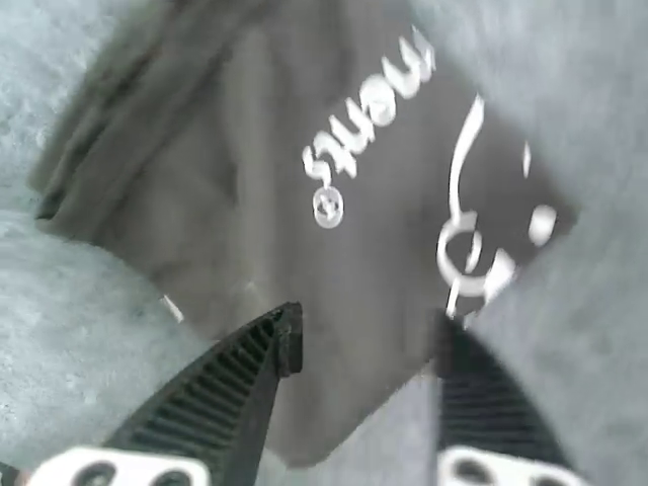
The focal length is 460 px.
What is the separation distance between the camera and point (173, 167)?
0.195 metres

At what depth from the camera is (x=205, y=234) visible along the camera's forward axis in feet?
0.644

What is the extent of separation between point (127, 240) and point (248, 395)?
0.133 meters

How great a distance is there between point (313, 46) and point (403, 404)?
0.160 m

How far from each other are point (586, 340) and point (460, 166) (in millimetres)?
97

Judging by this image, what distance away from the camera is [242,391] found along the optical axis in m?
0.096

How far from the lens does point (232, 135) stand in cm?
19.1

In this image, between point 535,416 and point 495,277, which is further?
point 495,277

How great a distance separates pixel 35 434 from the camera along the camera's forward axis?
0.221m

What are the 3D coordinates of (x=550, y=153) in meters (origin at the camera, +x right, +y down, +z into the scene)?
(0.088, -0.037, 0.188)

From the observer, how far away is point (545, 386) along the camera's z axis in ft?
0.686

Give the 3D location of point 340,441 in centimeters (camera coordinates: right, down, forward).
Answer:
(0.3, 9.4, 21.6)

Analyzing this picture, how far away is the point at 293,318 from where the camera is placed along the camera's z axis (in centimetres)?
12.6

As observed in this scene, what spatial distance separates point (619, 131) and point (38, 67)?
0.237 m

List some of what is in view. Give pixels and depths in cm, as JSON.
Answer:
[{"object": "dark shirt", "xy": [334, 204], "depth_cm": 19.4}]

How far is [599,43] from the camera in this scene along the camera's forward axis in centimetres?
17.9

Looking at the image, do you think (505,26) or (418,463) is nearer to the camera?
(505,26)

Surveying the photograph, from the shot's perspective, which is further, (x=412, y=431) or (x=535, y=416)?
(x=412, y=431)
